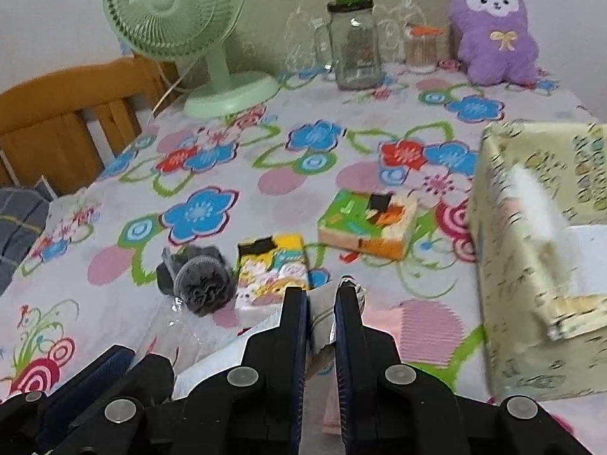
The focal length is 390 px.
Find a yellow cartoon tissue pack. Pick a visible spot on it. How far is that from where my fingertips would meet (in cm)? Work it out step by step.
Where the fingertips would meet: at (320, 309), depth ≈ 12.9 cm
Yellow cartoon tissue pack: at (272, 263), depth ≈ 28.5 cm
Forward = object depth - fingertip depth = 28.5 - 12.9 = 15.6 cm
Right of the fingertips ≈ -3.4 cm
Down from the fingertips ≈ 0.9 cm
Distance = √(forward² + right² + down²) = √(15.6² + (-3.4)² + 0.9²) = 16.0 cm
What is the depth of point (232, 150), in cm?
50.4
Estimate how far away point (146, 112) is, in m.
0.83
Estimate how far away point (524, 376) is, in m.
0.16
